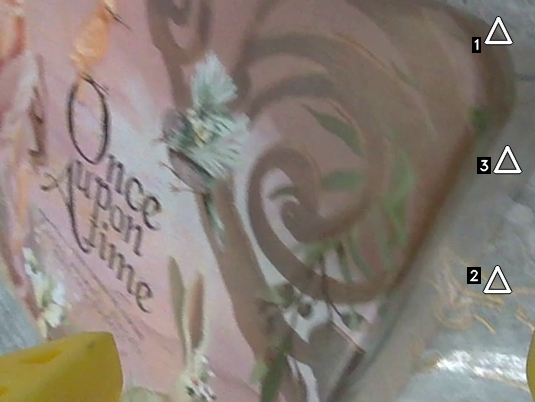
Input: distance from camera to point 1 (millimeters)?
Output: 141
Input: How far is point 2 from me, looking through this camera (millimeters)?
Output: 158
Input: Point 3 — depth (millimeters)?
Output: 148
